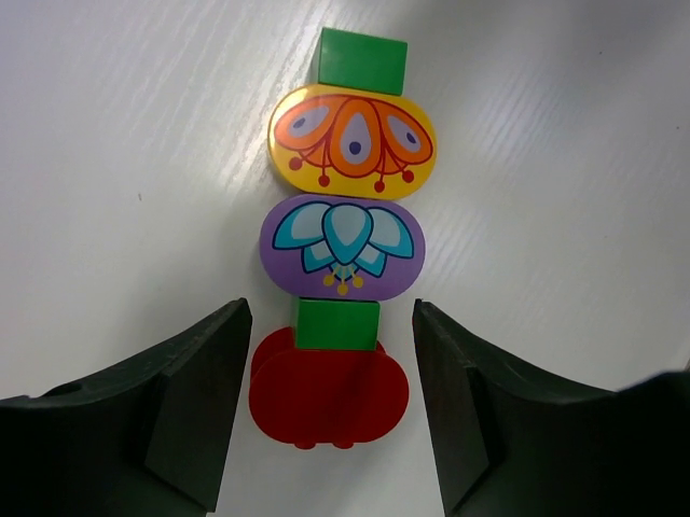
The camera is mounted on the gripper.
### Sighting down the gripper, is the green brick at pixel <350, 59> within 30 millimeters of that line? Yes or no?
No

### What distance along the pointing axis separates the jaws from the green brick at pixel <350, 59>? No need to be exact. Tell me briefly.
Still 68 millimeters.

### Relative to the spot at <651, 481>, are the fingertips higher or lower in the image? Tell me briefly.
The fingertips are higher in the image.

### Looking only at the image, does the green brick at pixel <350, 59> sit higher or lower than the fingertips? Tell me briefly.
In the image, the green brick at pixel <350, 59> appears higher than the fingertips.

